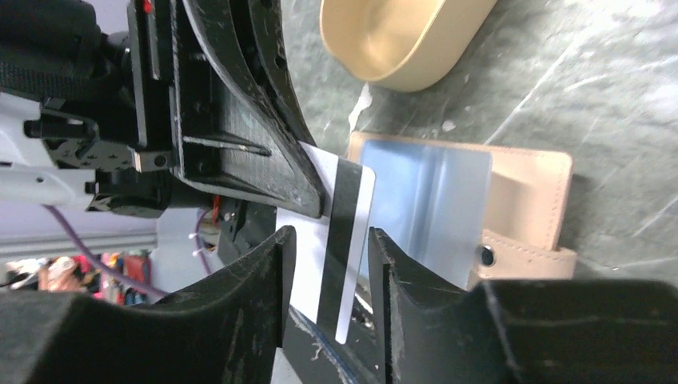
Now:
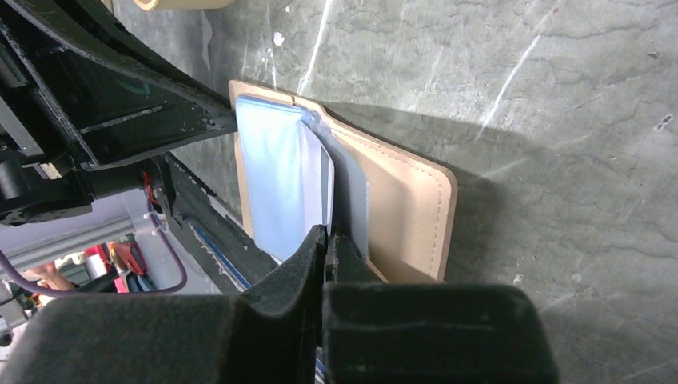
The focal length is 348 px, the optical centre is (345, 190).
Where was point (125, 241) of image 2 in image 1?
[138, 256]
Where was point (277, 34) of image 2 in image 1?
[448, 122]
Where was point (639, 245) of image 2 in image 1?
out of view
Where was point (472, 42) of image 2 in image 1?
[646, 169]
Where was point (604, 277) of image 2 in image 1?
out of view
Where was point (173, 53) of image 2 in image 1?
[312, 107]
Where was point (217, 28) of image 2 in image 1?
[377, 102]
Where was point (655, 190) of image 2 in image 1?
out of view
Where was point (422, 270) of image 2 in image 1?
hidden
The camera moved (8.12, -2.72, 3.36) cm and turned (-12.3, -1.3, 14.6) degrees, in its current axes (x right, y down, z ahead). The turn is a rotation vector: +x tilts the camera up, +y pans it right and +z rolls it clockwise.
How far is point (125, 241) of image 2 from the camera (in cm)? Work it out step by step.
Same point in image 1: (138, 256)
Lens distortion: small
With the camera's turn undone = (138, 256) rotated by (12.3, 1.3, -14.6) degrees = (168, 228)
Parallax in x = 168 − 125 = 43 px
Pixels from centre = 168 − 345 = -177 px
Depth = (focal length × move right − pixels from centre × move ahead) / parallax = (348 × 8.12 − (-177) × 3.36) / 43 = (2825.76 − (-594.72)) / 43 = 3420.48 / 43 = 79.5 cm
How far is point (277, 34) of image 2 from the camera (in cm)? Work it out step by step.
Same point in image 1: (448, 122)
Lens distortion: small
With the camera's turn undone = (448, 122) rotated by (12.3, 1.3, -14.6) degrees = (433, 12)
Parallax in x = 433 − 277 = 156 px
Pixels from centre = 433 − 345 = 88 px
Depth = (focal length × move right − pixels from centre × move ahead) / parallax = (348 × 8.12 − 88 × 3.36) / 156 = (2825.76 − 295.68) / 156 = 2530.08 / 156 = 16.2 cm
